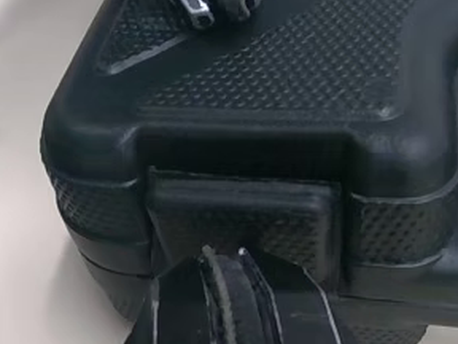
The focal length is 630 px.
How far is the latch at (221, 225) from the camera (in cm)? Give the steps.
Physical size ≈ 3.0 cm
Edges: (152, 220), (339, 235)
Apparent size = √((339 - 152)² + (235 - 220)²) = 188 px
Depth = focal length · physical size / apparent size = 630 · 3.0 / 188 = 10.1 cm
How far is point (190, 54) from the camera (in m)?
0.106
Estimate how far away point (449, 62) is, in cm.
9.7
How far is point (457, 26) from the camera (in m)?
0.101
